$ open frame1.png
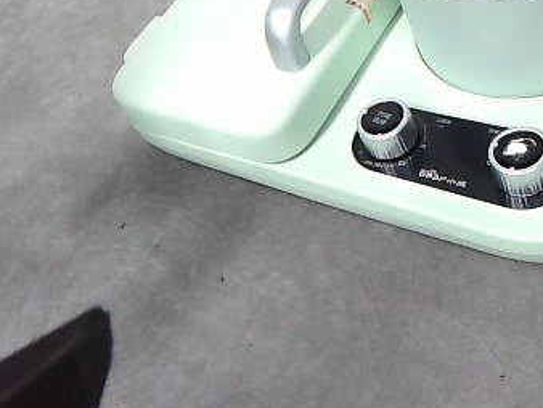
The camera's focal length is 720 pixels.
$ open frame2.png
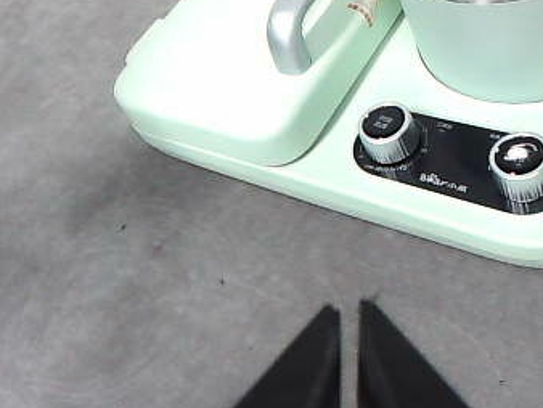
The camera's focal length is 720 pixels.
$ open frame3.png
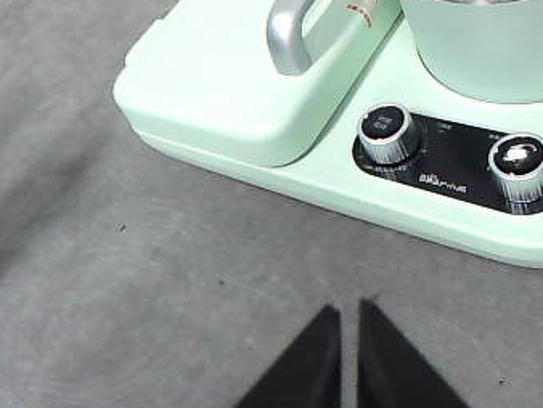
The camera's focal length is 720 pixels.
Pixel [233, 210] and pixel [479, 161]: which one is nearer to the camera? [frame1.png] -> Pixel [479, 161]
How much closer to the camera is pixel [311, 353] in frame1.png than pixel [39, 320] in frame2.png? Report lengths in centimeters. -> 11.0 centimeters
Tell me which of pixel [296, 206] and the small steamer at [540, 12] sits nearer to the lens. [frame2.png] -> The small steamer at [540, 12]
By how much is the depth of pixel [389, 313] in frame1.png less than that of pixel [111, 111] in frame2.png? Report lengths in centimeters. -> 22.9 centimeters
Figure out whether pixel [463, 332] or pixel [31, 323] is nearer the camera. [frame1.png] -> Pixel [463, 332]
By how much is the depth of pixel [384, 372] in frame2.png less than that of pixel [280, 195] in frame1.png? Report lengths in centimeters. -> 42.2 centimeters
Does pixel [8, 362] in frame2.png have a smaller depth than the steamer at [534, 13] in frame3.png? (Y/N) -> N
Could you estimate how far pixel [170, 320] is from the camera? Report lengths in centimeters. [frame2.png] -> ~49.7 centimeters
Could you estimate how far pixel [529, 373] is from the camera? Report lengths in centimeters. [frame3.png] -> ~37.8 centimeters
